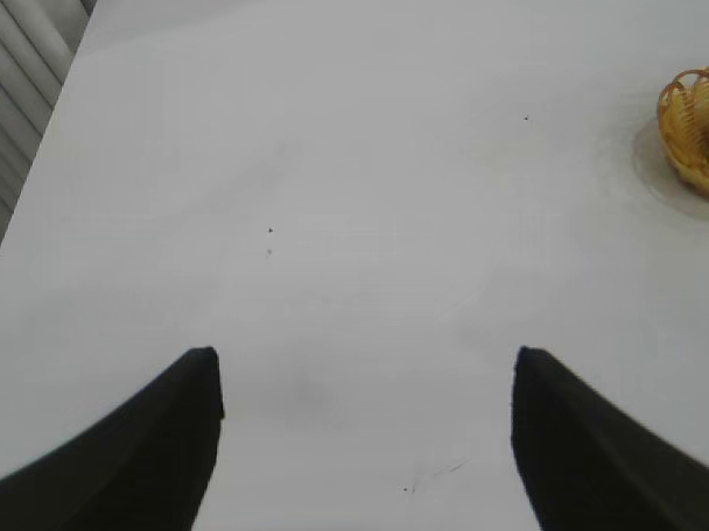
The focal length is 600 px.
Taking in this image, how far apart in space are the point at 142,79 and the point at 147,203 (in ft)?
0.486

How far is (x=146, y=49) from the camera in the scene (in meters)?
0.564

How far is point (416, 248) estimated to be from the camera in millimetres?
418

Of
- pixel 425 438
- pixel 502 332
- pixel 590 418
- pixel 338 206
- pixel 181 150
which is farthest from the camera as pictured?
pixel 181 150

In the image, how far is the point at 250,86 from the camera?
20.68 inches

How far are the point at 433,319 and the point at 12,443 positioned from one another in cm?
26.1

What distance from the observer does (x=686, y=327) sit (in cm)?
37.0

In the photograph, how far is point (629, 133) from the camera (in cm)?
46.5

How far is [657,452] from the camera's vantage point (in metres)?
0.081

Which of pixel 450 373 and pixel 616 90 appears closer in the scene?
pixel 450 373

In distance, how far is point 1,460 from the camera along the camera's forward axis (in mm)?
355

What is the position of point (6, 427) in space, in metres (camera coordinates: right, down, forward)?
(-0.206, 0.096, 0.366)

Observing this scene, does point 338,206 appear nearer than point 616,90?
Yes

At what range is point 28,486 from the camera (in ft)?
0.248

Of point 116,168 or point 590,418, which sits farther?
point 116,168

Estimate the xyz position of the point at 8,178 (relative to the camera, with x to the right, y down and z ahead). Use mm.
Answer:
(-376, -95, 667)

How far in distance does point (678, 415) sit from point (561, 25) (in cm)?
36.8

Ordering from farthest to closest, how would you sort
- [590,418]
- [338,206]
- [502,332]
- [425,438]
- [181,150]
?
[181,150], [338,206], [502,332], [425,438], [590,418]

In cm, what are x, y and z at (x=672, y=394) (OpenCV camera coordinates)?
(18.3, 7.4, 34.8)

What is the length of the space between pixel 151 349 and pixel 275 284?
89 mm

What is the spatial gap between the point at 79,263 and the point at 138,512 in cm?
39.0

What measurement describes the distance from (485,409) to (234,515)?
15.1 centimetres

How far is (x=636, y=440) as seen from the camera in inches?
3.41
